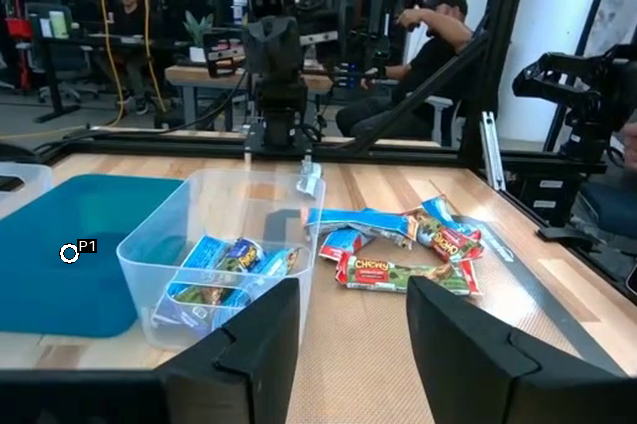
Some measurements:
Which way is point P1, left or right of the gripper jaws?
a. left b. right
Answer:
a.
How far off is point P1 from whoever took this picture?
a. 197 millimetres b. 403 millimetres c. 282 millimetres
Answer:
b.
